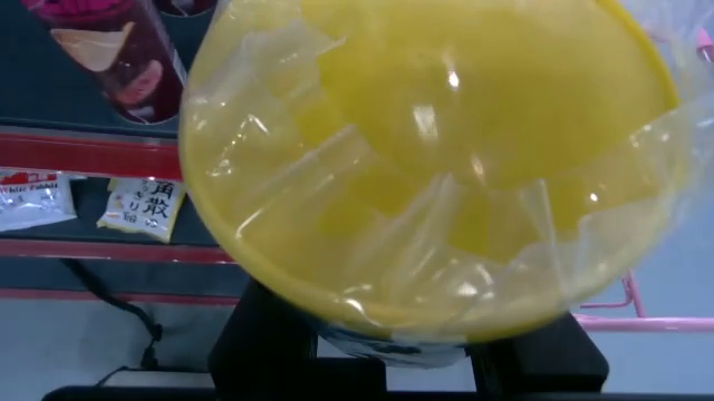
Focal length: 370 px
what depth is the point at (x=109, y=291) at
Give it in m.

1.028 m

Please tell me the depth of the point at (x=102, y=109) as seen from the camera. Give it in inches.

12.7 in

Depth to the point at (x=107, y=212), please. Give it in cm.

67.3 cm

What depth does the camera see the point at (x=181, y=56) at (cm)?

35.4 cm

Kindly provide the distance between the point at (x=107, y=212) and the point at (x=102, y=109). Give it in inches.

16.9 in

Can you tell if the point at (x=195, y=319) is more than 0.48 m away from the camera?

yes

